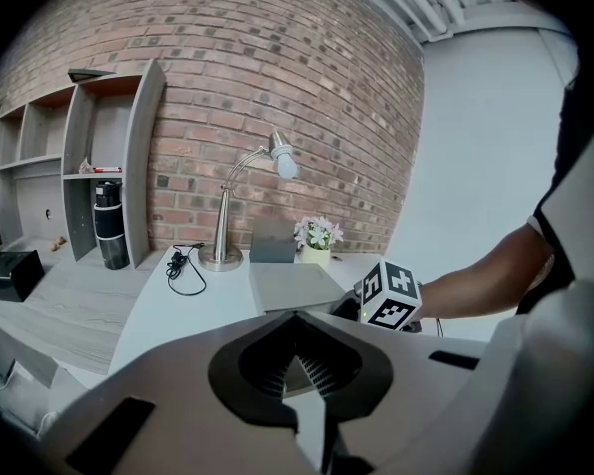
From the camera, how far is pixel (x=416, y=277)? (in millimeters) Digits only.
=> 860
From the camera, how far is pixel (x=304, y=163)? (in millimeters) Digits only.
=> 575
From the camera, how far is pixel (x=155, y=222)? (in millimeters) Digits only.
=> 419
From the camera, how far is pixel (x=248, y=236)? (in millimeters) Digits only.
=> 593
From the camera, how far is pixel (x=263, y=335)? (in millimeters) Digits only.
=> 72
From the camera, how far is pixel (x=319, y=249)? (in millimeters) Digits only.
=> 597
